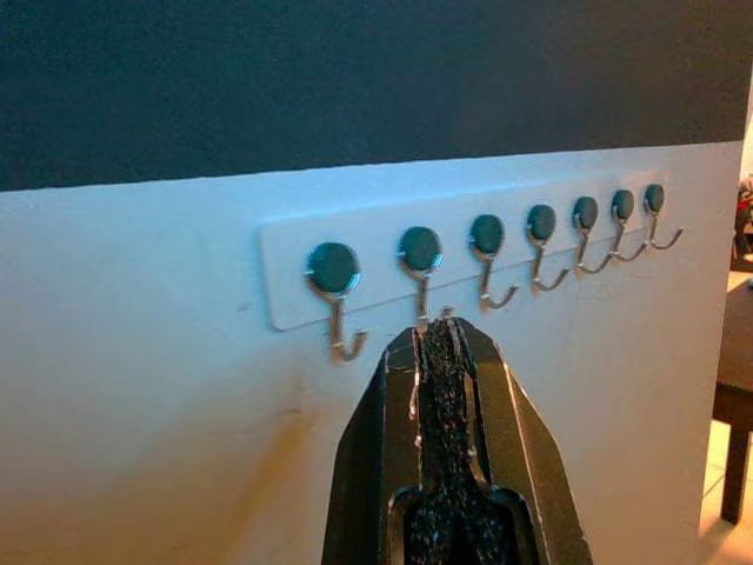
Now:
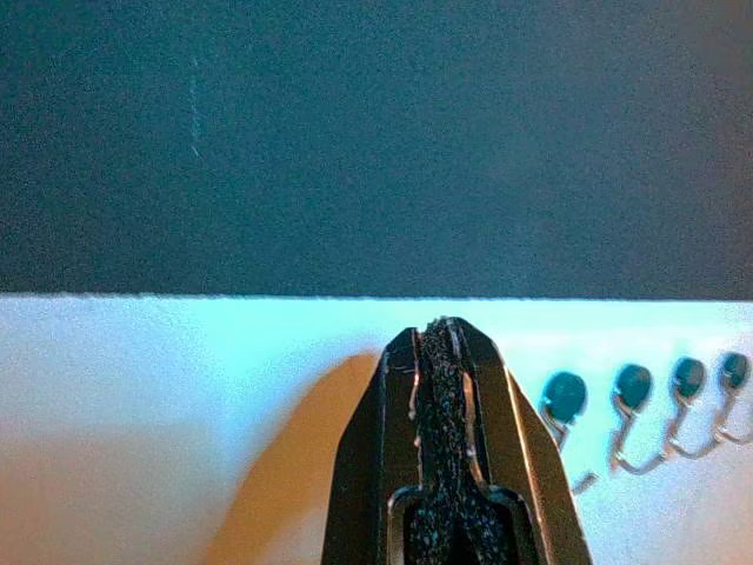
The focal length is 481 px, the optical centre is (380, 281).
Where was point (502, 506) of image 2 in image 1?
on the gripper
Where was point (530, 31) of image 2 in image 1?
out of view
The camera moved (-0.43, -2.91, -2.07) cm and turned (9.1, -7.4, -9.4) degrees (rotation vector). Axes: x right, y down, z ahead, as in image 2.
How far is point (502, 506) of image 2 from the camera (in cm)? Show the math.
Same point in image 1: it moves with the camera, so can't triangulate
Estimated depth ≈ 6.4 cm
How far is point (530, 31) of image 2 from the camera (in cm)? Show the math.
Same point in image 1: out of view, so can't triangulate
Estimated depth ≈ 16.1 cm
